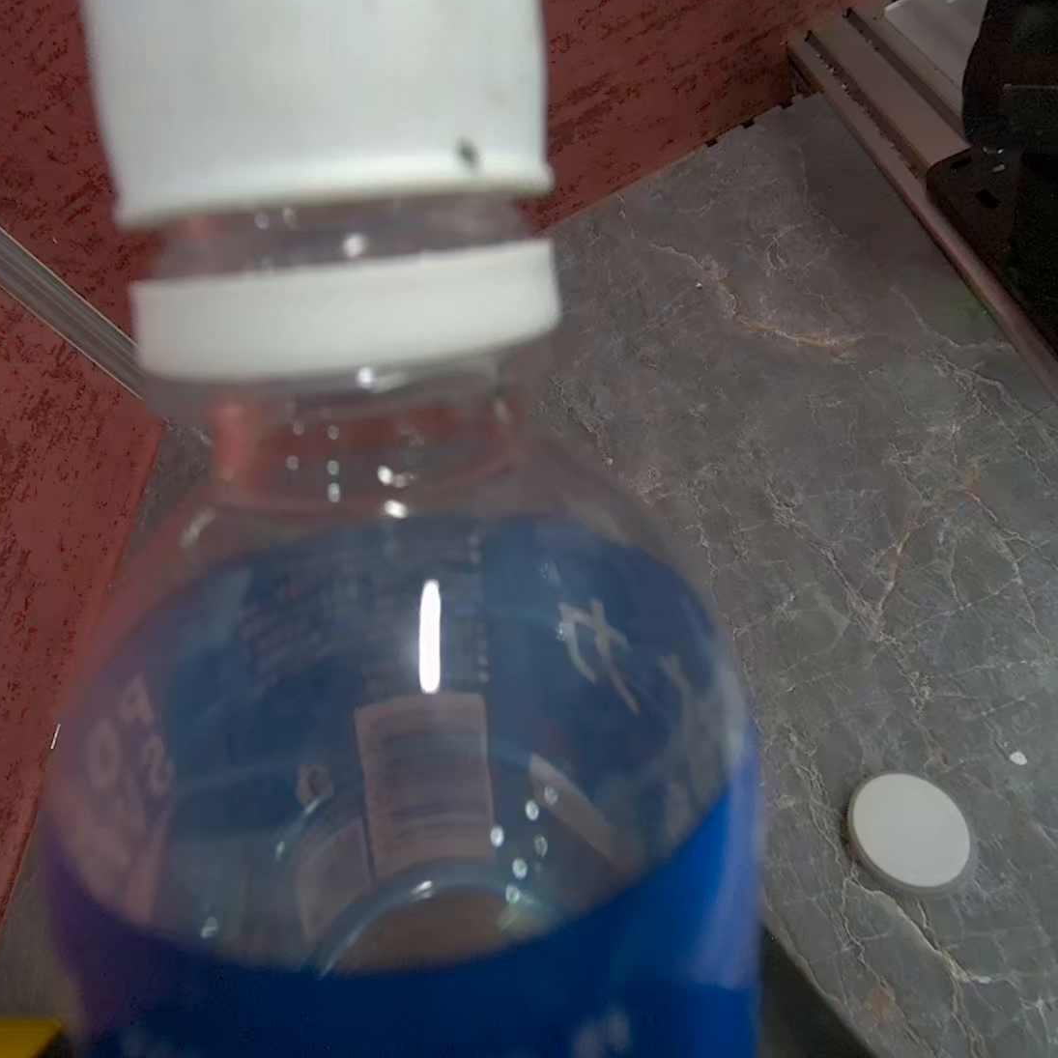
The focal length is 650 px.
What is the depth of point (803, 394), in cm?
37.6
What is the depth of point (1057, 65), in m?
0.24
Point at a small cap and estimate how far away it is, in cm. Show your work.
Position in the image: (909, 834)
Edges: (873, 872), (949, 796)
Size in pixels = √((949 - 873)² + (872 - 796)²) = 107 px
Physical size ≈ 4.0 cm
Depth = focal length · physical size / size in pixels = 650 · 4.0 / 107 = 24.3 cm
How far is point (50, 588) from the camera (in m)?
0.63
